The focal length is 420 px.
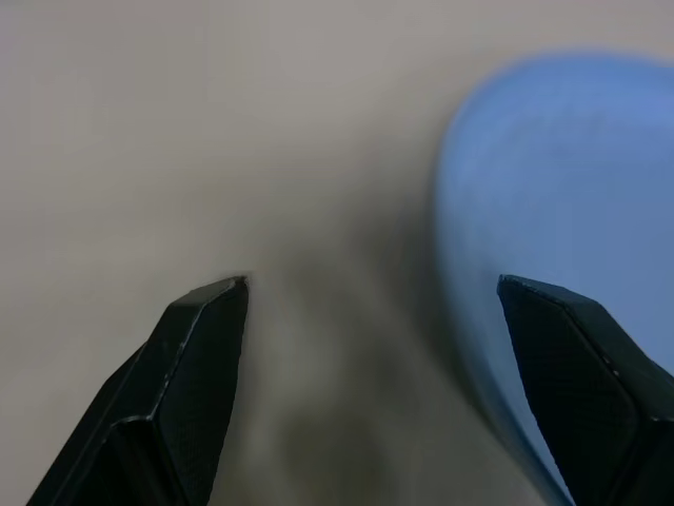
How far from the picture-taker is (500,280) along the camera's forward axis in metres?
0.099

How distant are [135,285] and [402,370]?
0.069 meters

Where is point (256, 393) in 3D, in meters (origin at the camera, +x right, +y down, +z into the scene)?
(-0.019, 0.031, 0.095)

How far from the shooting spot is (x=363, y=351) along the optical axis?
0.341 feet

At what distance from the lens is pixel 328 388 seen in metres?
0.099

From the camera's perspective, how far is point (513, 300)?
3.72 inches

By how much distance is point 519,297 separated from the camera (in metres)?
0.092

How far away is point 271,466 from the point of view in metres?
0.090

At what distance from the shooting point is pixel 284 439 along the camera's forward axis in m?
0.093

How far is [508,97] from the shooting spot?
5.43 inches

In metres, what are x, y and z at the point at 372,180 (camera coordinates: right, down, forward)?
(0.010, -0.023, 0.125)

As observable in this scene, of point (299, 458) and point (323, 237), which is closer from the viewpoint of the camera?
point (299, 458)

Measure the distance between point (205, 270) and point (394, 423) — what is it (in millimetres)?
59

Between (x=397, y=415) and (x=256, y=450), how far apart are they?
34 mm

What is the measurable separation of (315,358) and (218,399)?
0.027 meters

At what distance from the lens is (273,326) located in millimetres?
102

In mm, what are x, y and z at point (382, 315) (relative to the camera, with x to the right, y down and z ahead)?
(11, 15, 109)

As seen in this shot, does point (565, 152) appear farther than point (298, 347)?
Yes

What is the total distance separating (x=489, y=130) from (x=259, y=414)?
4.23 inches

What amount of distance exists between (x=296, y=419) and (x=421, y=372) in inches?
1.30

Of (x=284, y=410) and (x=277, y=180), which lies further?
(x=277, y=180)
